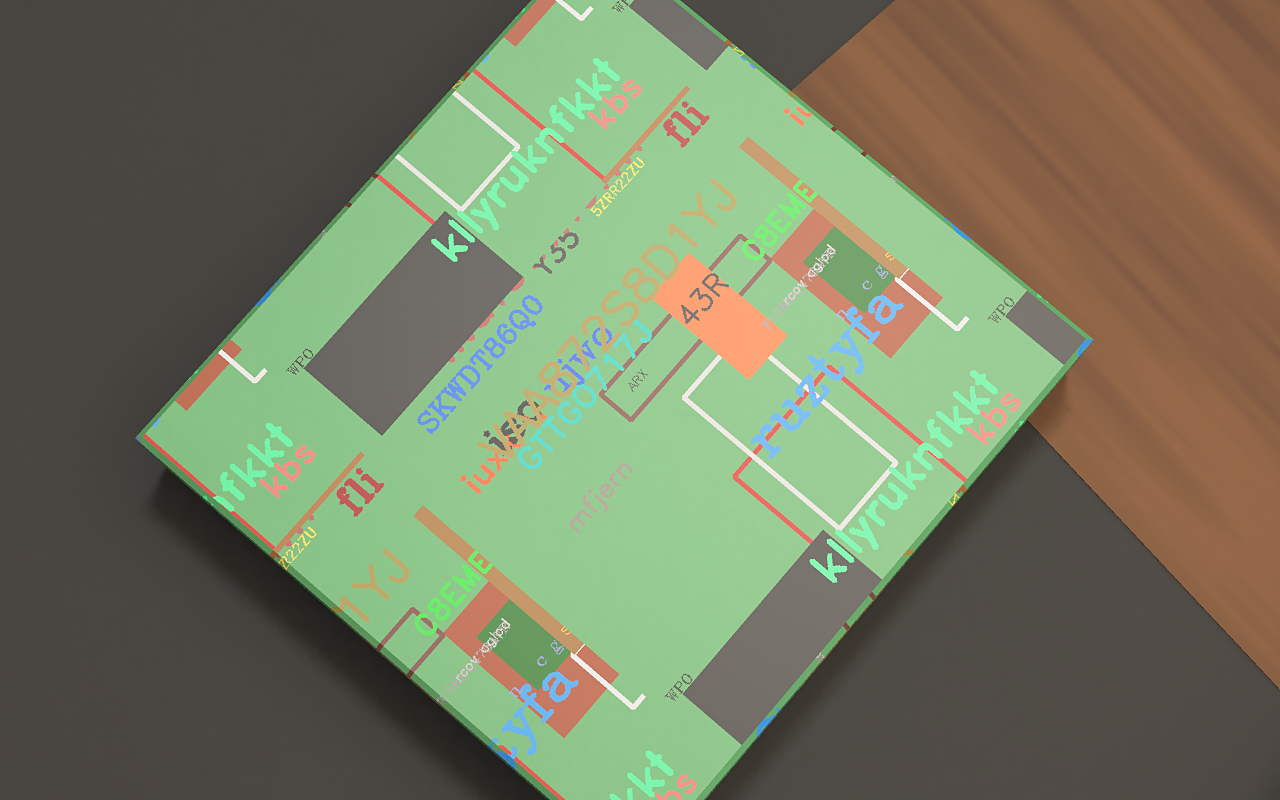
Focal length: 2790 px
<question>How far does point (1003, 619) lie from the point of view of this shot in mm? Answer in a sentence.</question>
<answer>It's about 384 mm away.</answer>
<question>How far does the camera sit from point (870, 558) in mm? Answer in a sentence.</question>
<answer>The camera is 361 mm from point (870, 558).</answer>
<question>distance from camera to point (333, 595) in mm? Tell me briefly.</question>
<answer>360 mm from the camera.</answer>
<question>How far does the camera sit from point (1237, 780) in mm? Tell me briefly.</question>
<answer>Approximately 380 mm.</answer>
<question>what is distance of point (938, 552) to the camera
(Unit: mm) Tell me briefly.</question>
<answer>Approximately 386 mm.</answer>
